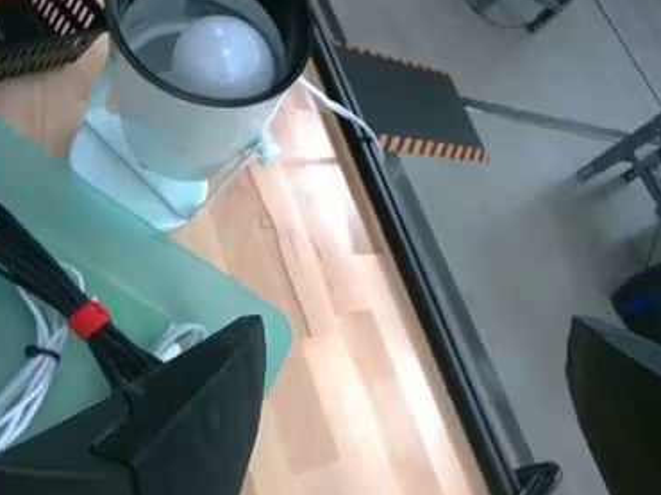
Q1. Depth reading at the black basket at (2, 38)?
A1. 41.1 cm

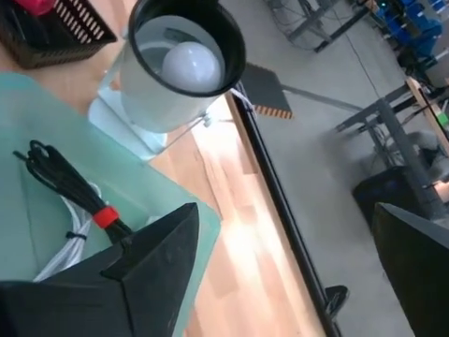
Q2. Depth reading at the black basket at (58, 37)?
A2. 38.9 cm

